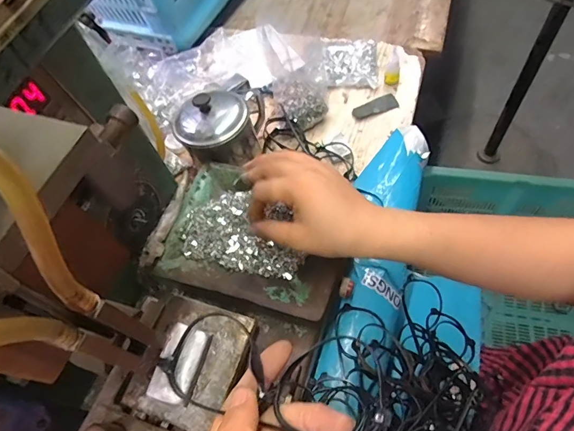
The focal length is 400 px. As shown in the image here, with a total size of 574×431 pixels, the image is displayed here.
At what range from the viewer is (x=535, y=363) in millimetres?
448

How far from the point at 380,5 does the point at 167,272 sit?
970 millimetres

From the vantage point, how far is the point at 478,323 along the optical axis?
2.181 ft

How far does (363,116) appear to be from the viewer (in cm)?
66.8

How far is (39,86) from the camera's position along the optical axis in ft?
0.93

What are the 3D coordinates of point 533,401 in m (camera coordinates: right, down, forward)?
(0.193, 0.146, 0.295)

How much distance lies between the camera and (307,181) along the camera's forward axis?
0.36 m

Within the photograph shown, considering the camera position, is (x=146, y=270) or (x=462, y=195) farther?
(x=462, y=195)

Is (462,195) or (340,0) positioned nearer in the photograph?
(340,0)

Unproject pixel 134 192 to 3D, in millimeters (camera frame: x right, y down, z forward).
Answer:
(-73, -10, 201)

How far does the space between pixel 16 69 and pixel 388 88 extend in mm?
626

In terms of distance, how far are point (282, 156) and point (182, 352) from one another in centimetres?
21.7

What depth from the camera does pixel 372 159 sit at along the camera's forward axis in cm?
60.8

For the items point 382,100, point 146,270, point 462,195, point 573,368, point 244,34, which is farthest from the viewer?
point 462,195

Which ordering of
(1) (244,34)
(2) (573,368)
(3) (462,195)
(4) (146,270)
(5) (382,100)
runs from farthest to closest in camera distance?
(3) (462,195) → (1) (244,34) → (5) (382,100) → (4) (146,270) → (2) (573,368)

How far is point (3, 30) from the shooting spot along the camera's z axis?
0.633 feet

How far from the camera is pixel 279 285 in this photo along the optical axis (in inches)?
16.59

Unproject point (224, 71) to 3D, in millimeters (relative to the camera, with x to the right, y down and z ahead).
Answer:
(-110, -257, 748)

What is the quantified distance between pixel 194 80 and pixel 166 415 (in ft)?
1.86

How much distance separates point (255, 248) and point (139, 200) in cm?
13.0

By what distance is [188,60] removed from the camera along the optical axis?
725 mm

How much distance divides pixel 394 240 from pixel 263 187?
0.13m

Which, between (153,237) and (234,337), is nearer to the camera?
(234,337)
